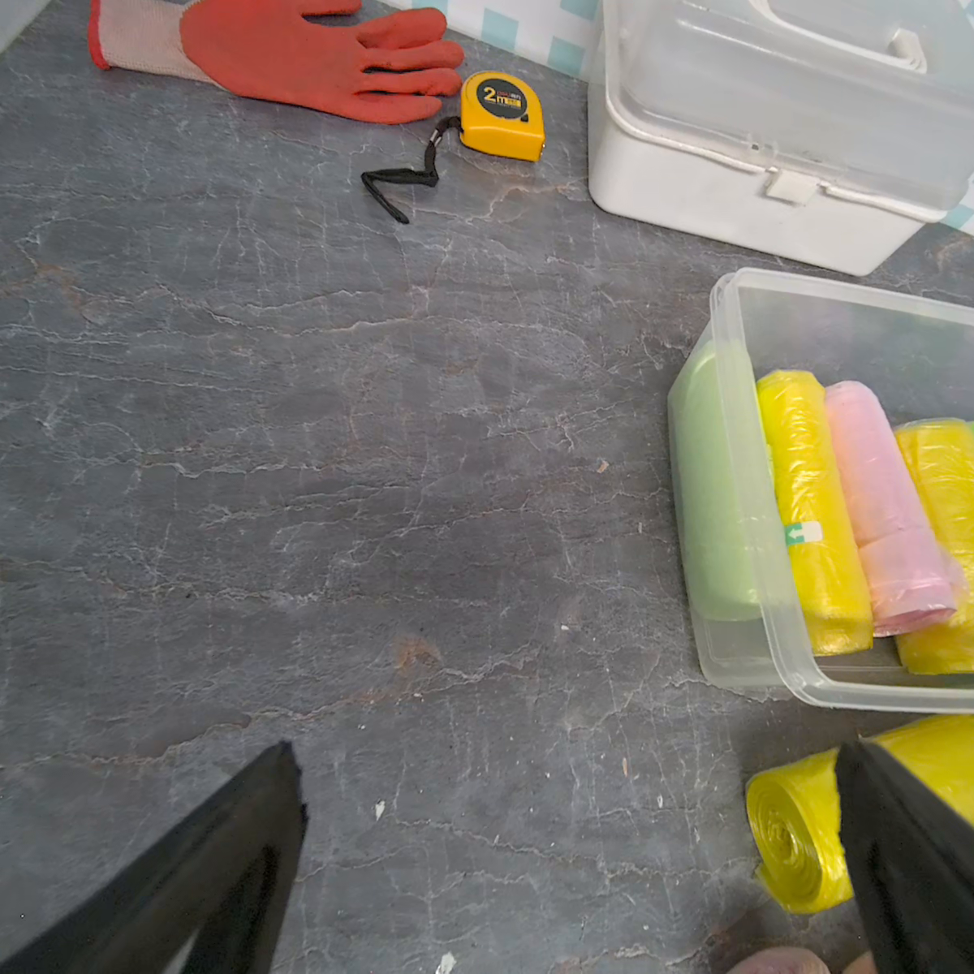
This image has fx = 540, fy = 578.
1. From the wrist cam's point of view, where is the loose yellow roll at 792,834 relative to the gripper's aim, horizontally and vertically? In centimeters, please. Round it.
10 cm right / 15 cm down
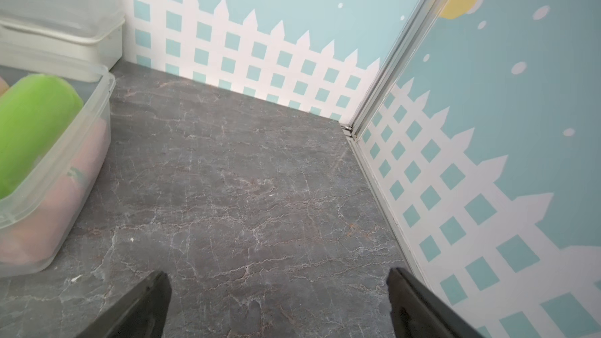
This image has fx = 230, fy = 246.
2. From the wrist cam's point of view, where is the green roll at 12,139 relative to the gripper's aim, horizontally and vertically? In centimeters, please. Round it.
21 cm left / 2 cm up
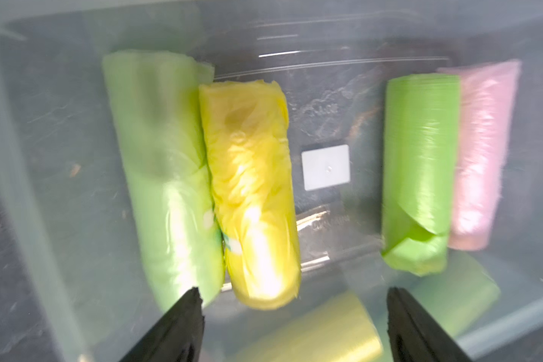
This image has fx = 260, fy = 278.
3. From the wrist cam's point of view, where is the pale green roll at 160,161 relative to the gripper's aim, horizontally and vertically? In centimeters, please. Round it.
7 cm left / 3 cm up
